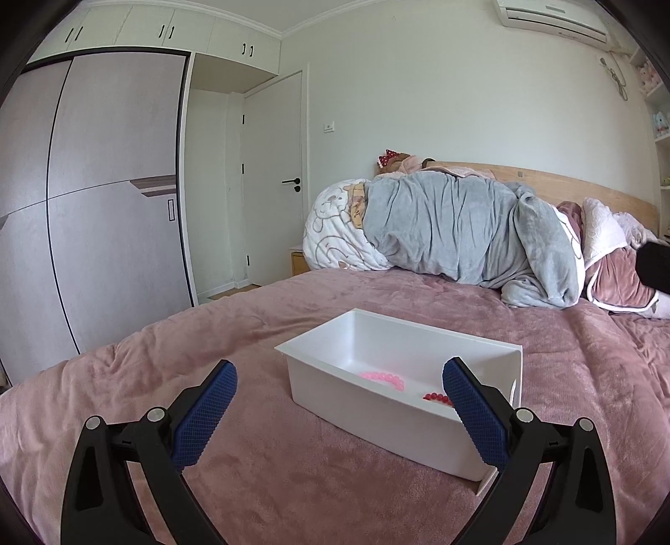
How far does the camera sit from pixel <437, 112>? A rough figure will do.

Close to 119 centimetres.

Estimate the camera's range to pixel <254, 138>. A rough figure will do.

206 centimetres or so.

Between pixel <297, 279> and pixel <496, 123>, what's closest to the camera?

Pixel <297, 279> is closer to the camera.

Estimate depth: pixel <170, 375>. A rough figure will do.

Roughly 34 centimetres.

How far back from the lens is pixel <403, 342>? A rough figure will do.

Maybe 39 centimetres.

Using depth, how far is pixel <297, 279> from pixel <403, 342>? A rough figure will do.

Somewhere around 49 centimetres.

